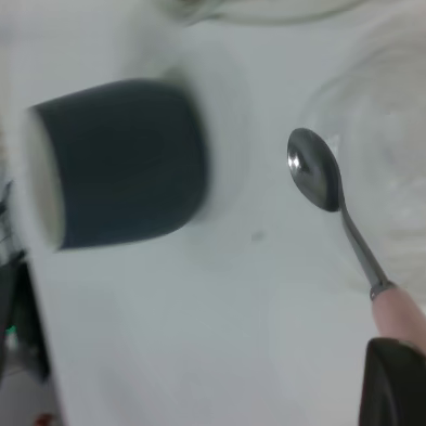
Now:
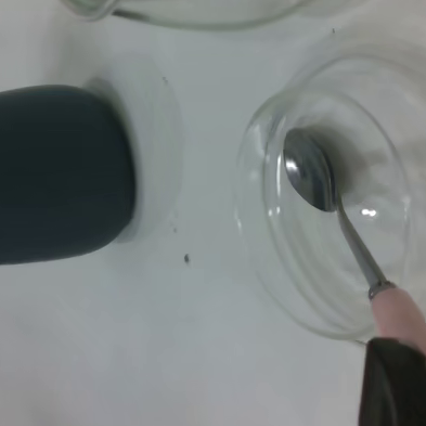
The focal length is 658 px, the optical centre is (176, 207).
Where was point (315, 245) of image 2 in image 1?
[382, 216]
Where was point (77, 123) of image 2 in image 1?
[155, 113]
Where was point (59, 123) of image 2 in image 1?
[138, 114]
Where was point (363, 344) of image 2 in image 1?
out of view
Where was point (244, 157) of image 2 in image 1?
hidden
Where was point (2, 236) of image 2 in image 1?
[91, 218]
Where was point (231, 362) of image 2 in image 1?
[303, 330]
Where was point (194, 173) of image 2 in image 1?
[265, 156]
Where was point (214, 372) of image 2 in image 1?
[286, 340]
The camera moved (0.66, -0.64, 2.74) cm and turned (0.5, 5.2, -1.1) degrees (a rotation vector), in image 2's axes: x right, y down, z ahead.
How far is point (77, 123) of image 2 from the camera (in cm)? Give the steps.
Match in image 1: (155, 113)
Lens distortion: small
Corrected for the turn = (155, 113) rotated by (-0.5, -5.2, 1.1) degrees = (97, 117)
Shift in x = 97 − 77 = 20 px
Pixels from centre = 97 − 176 = -79 px
Depth = (focal length × move right − pixels from centre × move ahead) ÷ shift = (658 × 0.66 − (-79) × 2.74) ÷ 20 = (434.28 − (-216.46)) ÷ 20 = 650.74 ÷ 20 = 32.5 cm
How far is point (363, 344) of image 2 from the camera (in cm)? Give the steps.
Match in image 1: out of view, so can't triangulate
Depth by eye ≈ 21.5 cm
